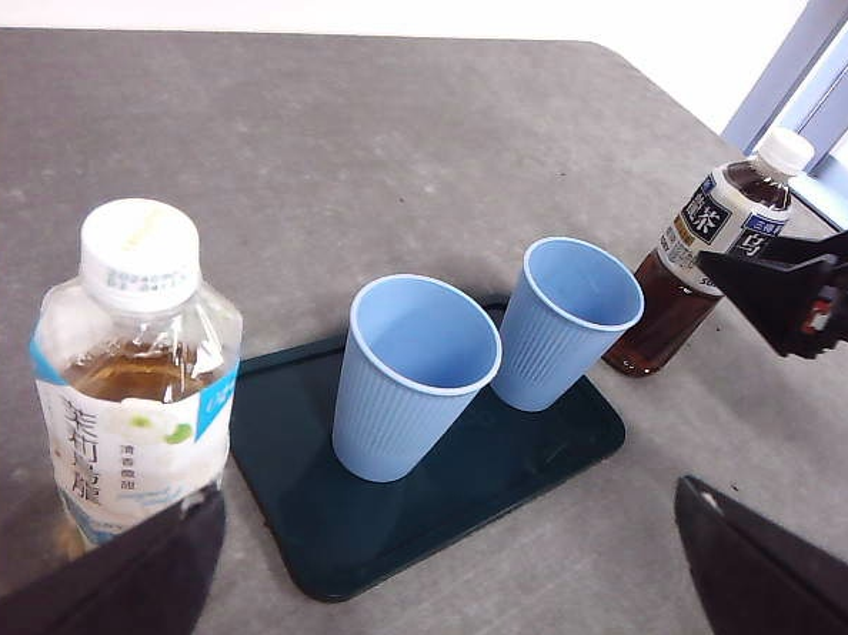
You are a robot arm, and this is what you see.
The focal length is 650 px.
**Looking at this frame, how far are the fingertips from the dark bottle near [684, 273]?
[A] 22cm
[B] 7cm
[C] 12cm
[D] 39cm**
[D] 39cm

